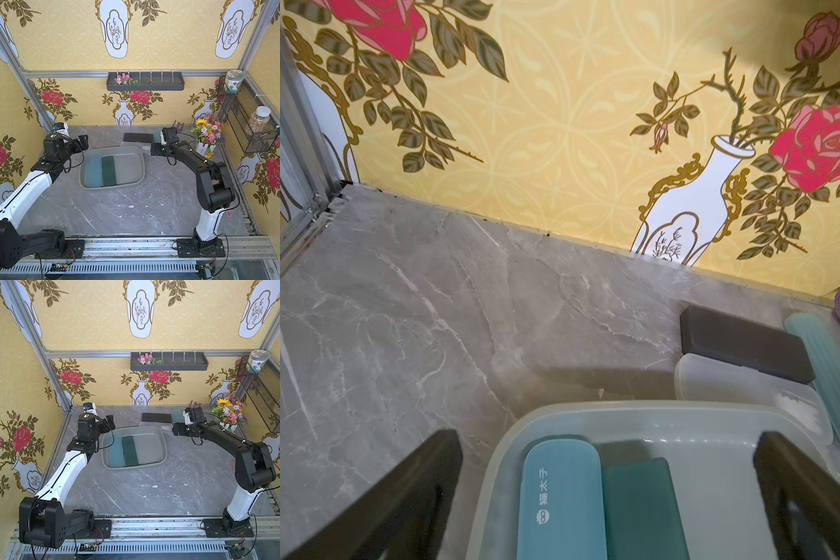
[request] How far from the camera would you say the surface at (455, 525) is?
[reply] 28.4 cm, roughly.
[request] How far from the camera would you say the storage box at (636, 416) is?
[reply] 31.1 cm, roughly.
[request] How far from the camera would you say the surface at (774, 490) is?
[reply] 8.0 cm, roughly.
